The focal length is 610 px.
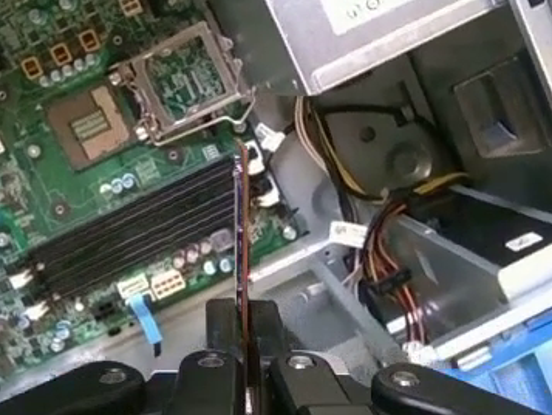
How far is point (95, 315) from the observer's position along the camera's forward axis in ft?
1.20

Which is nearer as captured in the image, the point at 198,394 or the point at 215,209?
the point at 198,394

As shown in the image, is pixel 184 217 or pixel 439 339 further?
pixel 184 217

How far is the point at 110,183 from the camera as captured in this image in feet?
1.17

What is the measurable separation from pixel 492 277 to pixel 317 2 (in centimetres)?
12.7

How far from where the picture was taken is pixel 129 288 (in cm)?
36.5

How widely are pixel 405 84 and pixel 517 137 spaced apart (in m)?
0.15

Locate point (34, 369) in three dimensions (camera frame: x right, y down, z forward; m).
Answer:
(-0.151, 0.101, 0.375)

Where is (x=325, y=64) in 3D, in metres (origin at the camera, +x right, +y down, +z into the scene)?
(0.018, -0.052, 0.223)

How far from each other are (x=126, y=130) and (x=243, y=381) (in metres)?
0.26

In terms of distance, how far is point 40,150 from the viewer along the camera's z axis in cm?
34.6

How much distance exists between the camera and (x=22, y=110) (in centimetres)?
34.0

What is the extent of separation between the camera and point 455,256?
0.29 m

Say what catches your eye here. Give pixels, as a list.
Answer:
- ram (240,229)

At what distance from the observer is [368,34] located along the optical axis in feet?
0.73

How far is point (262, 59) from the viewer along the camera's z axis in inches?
10.83

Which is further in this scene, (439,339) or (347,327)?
(347,327)

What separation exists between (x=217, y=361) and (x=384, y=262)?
26.6 centimetres
